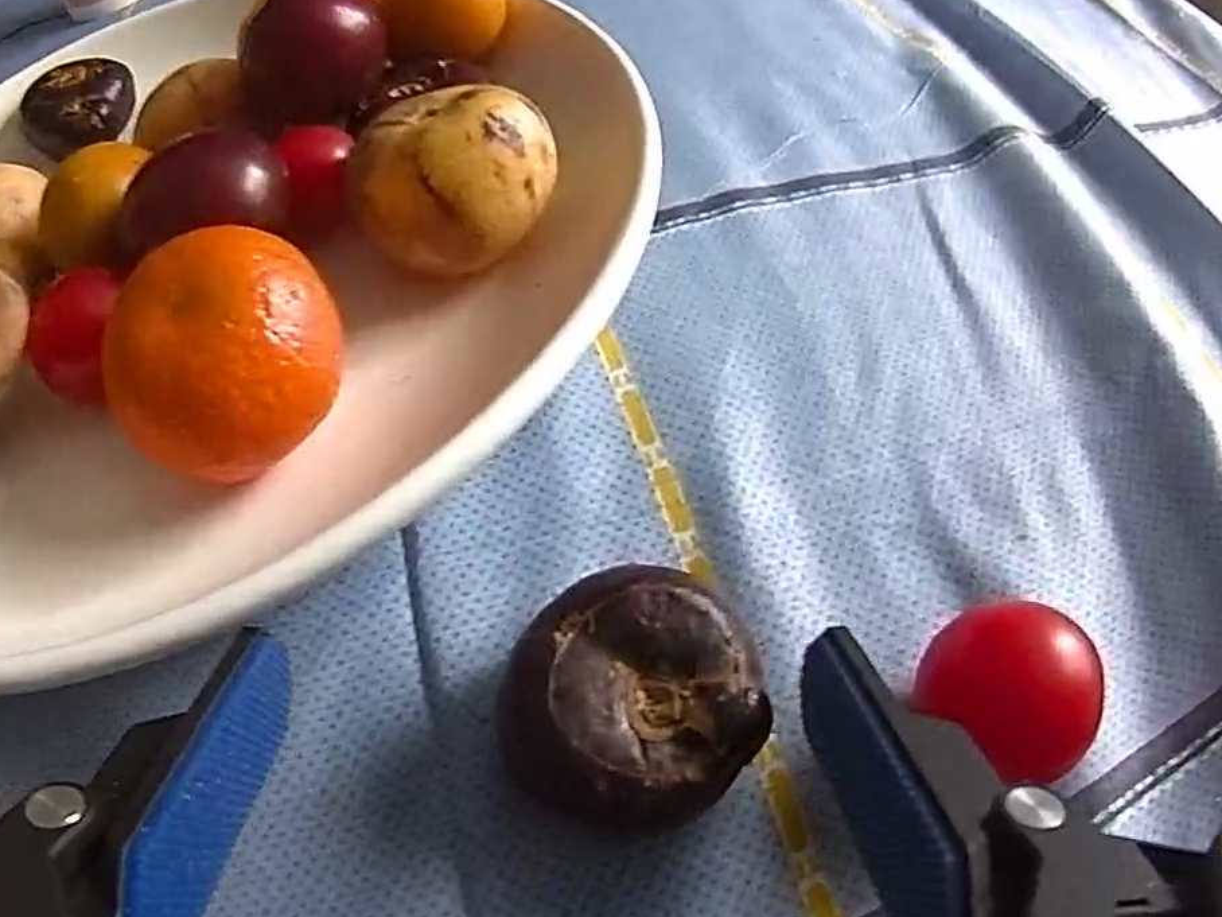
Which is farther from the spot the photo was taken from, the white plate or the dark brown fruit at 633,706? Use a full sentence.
Comparing how far the white plate and the dark brown fruit at 633,706 are from the camera, the farther is the white plate.
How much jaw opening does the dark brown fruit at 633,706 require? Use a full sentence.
Side to side, the width of the dark brown fruit at 633,706 is about 40 millimeters.
